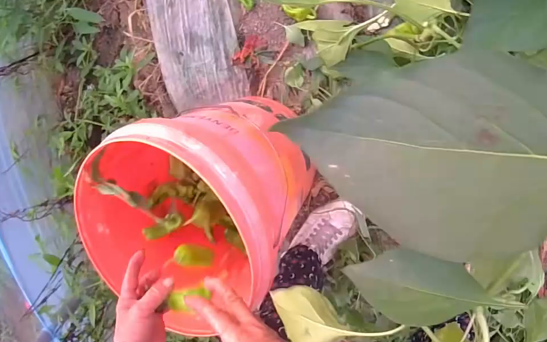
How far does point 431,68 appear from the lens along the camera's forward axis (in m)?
0.117

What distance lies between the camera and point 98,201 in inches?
19.50

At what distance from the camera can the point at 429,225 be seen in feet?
0.356

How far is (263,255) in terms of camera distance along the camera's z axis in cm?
39.6

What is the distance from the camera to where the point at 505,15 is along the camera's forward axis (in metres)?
0.164

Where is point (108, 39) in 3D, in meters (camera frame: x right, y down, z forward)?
(-0.408, -0.336, 0.756)

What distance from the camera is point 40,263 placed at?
0.633 m

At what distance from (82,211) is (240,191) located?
27.2cm

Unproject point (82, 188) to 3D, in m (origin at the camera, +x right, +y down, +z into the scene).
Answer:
(-0.276, 0.014, 0.454)

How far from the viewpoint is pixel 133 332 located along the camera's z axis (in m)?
0.329

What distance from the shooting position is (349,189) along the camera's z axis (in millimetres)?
135

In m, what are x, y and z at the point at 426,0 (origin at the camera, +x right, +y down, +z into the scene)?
(0.164, -0.201, 0.338)

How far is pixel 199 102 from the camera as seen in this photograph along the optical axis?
2.339 ft

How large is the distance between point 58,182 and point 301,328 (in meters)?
0.696

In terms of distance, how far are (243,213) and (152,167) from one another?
328 mm
